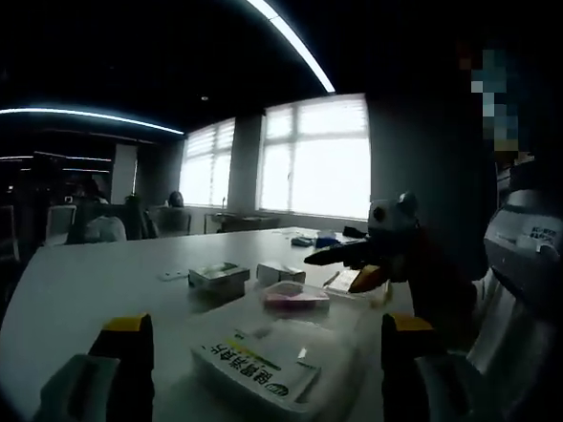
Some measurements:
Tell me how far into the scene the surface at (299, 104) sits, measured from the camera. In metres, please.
3.007m
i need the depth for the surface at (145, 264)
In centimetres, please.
53.2cm
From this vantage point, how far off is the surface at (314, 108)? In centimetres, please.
286.6cm
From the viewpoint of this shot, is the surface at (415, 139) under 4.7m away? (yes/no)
Yes
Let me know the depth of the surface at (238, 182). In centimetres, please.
360.6cm
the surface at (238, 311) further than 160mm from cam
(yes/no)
Yes
